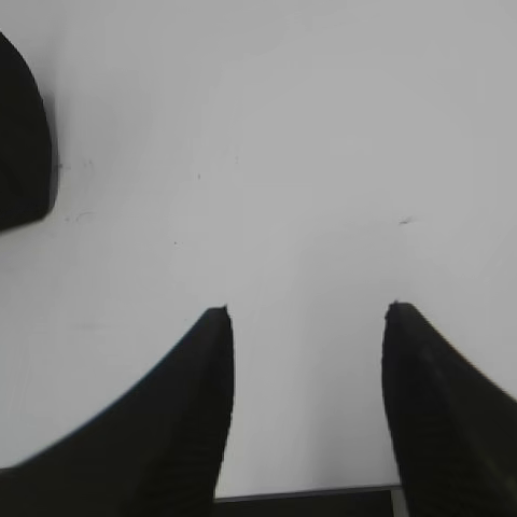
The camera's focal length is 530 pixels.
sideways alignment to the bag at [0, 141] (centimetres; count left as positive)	20
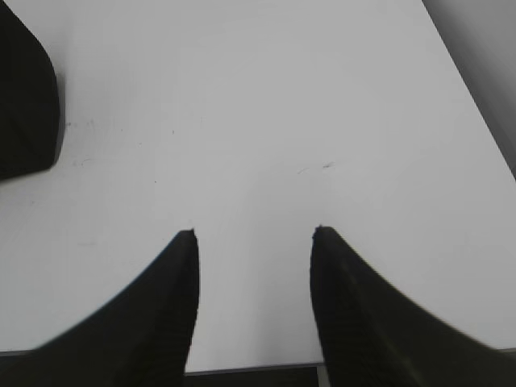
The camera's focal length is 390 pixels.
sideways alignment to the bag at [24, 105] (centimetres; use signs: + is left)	20
